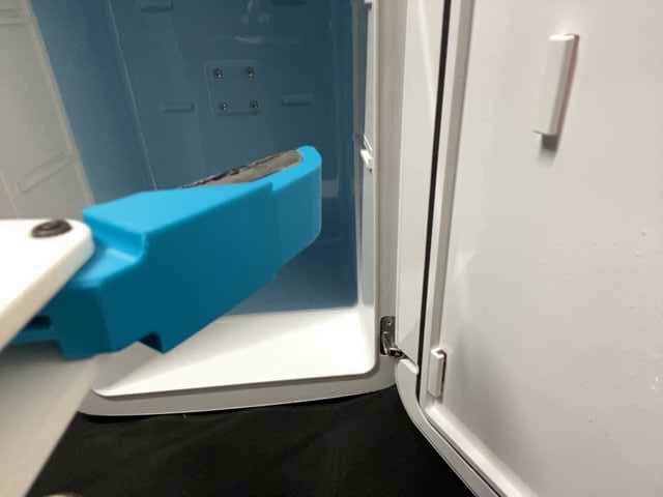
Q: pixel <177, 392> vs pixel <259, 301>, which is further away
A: pixel <259, 301>
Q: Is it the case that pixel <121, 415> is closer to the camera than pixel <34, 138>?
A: no
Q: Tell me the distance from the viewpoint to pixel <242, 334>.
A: 36.8cm
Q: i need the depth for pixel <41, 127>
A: 29.8cm
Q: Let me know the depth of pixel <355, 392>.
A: 33.8cm
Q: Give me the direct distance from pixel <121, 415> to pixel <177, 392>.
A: 5.0cm
